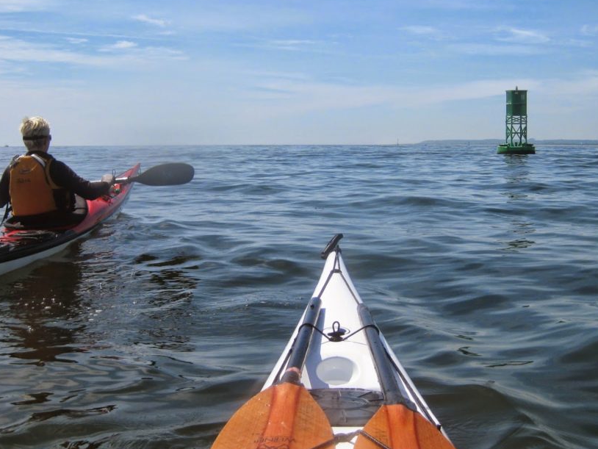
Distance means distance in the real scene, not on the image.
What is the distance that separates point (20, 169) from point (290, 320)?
3358mm

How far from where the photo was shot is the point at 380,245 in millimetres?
8122

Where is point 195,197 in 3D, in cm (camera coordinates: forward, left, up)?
(1456, 263, 69)

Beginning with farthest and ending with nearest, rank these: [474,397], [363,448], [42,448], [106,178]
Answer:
[106,178] > [474,397] > [42,448] > [363,448]

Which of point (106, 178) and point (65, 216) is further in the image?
point (106, 178)

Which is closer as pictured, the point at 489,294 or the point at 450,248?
the point at 489,294

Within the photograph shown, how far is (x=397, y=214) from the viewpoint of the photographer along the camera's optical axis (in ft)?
36.1

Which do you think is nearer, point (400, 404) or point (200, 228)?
point (400, 404)

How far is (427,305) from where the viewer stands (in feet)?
17.8

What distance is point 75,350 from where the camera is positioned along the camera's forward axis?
167 inches

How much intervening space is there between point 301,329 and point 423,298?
263 centimetres

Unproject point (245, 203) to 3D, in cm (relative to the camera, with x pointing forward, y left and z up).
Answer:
(1298, 123, 47)

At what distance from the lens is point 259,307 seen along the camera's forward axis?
17.6 feet

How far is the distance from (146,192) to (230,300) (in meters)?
11.1

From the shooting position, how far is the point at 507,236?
8.44m

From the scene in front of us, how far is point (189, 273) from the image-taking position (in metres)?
6.65

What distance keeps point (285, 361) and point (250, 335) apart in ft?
5.45

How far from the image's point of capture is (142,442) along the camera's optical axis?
9.90 ft

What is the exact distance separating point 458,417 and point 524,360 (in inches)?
41.6

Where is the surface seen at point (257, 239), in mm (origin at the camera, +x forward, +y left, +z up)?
(8549, 622, -221)

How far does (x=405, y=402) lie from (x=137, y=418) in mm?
1706

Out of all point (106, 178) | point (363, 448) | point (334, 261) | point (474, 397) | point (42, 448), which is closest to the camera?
point (363, 448)

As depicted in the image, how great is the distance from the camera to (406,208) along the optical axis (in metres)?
11.8
